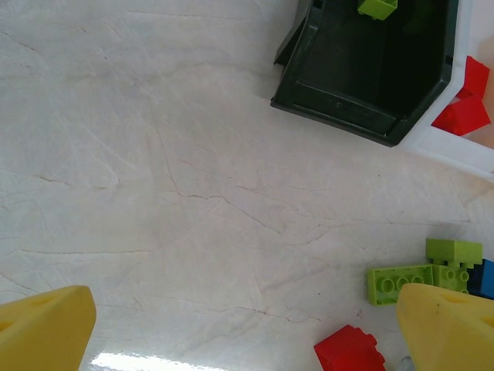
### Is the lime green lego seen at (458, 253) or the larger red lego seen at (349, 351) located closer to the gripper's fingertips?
The larger red lego

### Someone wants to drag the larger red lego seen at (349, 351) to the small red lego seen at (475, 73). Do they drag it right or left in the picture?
Right

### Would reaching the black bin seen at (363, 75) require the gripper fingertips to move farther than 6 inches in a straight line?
Yes

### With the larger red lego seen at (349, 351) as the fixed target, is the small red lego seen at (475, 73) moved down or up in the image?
Down

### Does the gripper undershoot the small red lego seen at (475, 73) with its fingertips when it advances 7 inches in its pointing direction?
Yes

